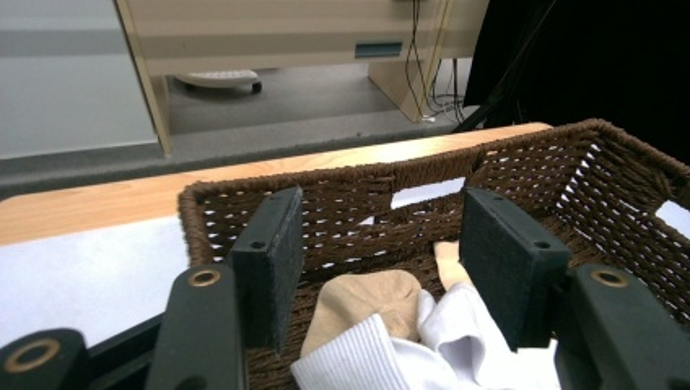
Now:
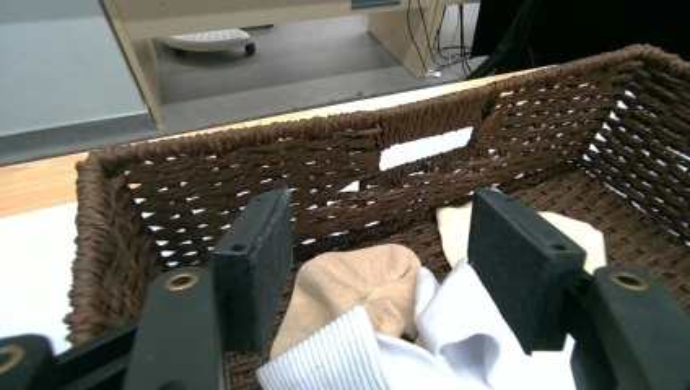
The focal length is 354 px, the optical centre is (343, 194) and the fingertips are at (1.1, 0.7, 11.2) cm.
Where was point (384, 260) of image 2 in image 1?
[391, 283]
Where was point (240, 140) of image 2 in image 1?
[291, 182]
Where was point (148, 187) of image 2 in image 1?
[219, 214]
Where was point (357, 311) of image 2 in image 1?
[374, 317]
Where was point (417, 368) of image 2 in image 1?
[420, 361]
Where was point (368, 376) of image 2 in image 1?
[384, 365]
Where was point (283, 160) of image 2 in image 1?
[319, 197]
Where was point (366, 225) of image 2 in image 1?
[376, 253]
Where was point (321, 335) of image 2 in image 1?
[343, 337]
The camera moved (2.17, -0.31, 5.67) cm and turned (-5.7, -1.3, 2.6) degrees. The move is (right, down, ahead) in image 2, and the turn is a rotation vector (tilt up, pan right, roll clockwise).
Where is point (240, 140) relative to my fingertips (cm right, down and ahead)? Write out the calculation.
Same point in image 1: (291, 182)
Lens distortion: small
Corrected for the turn = (291, 182) rotated by (5.7, 1.3, -2.6) degrees = (298, 149)
Parallax in x = 298 - 240 = 58 px
Pixels from centre = 298 - 343 = -45 px
Depth = (focal length · move right - pixels from centre · move ahead) / parallax = (354 · 2.17 - (-45) · 5.67) / 58 = (768.18 - (-255.15)) / 58 = 1023.33 / 58 = 17.6 cm
Right of the camera = (x - centre x) · depth / focal length = (240 - 343) · 17.6 / 354 = -5.1 cm
Down from the camera = (y - centre y) · depth / focal length = (140 - 194) · 17.6 / 354 = -2.7 cm
From the fingertips = (right, down, depth) - fingertips = (-5.1, -2.7, 17.6) - (1.1, 0.7, 11.2) = (-6.2, -3.4, 6.4) cm
Between the fingers? no
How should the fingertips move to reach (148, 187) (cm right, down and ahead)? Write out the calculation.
Same point in image 1: (219, 214)
Lens distortion: small
Corrected for the turn = (219, 214) rotated by (5.7, 1.3, -2.6) degrees = (228, 184)
Parallax in x = 228 - 148 = 80 px
Pixels from centre = 228 - 343 = -115 px
Depth = (focal length · move right - pixels from centre · move ahead) / parallax = (354 · 2.17 - (-115) · 5.67) / 80 = (768.18 - (-652.05)) / 80 = 1420.23 / 80 = 17.8 cm
Right of the camera = (x - centre x) · depth / focal length = (148 - 343) · 17.8 / 354 = -9.8 cm
Down from the camera = (y - centre y) · depth / focal length = (187 - 194) · 17.8 / 354 = -0.4 cm
From the fingertips = (right, down, depth) - fingertips = (-9.8, -0.4, 17.8) - (1.1, 0.7, 11.2) = (-10.9, -1.1, 6.6) cm
Between the fingers? no
